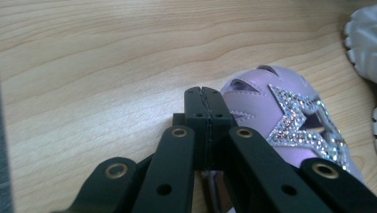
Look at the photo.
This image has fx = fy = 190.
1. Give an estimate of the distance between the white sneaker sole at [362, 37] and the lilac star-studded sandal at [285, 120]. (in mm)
178
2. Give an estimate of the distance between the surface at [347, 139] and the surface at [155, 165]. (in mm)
174
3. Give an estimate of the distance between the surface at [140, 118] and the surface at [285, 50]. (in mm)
141
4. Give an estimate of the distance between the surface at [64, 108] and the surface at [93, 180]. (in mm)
65
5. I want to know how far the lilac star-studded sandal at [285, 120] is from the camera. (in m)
0.088
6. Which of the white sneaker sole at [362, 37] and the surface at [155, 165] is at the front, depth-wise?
surface at [155, 165]
